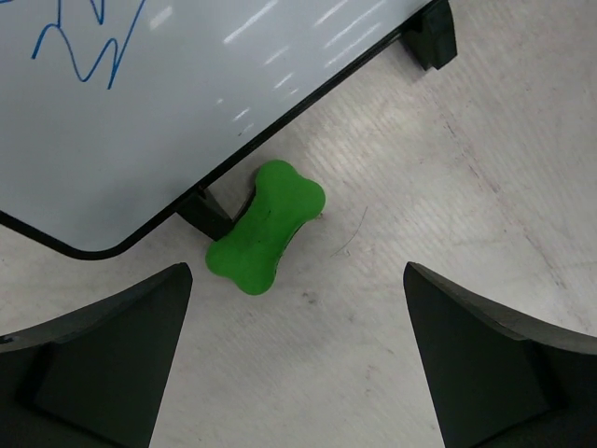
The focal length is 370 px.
**Question:** Distance, the green eraser at 266,226 to the spot at 367,213 in mm?
**Answer:** Approx. 61 mm.

**Question:** Camera distance of the green eraser at 266,226 in mm?
**Answer:** Approx. 196 mm.

**Question:** Please compute the straight-line distance between the whiteboard at 168,102 and the spot at 291,66. (Unit: mm)
**Answer:** Approx. 56 mm.

**Question:** I want to know how far the spot at 205,337 is from the spot at 6,273. (Unit: mm)
**Answer:** Approx. 120 mm.

